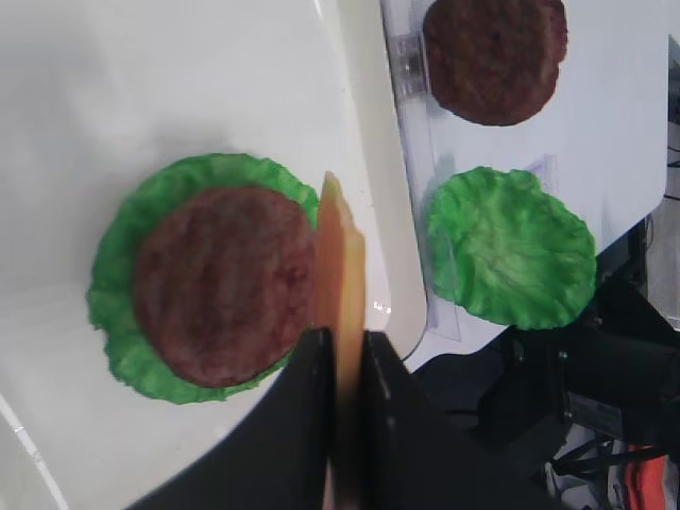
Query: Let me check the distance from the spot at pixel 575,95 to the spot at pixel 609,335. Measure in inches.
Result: 9.1 inches
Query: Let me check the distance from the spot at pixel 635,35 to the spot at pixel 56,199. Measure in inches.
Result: 22.2 inches
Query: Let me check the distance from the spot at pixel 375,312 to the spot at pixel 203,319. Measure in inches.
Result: 6.1 inches
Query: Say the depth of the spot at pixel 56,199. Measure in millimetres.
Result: 215 millimetres
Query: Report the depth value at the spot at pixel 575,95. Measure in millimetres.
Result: 483 millimetres
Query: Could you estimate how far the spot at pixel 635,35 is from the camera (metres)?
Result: 0.540 metres
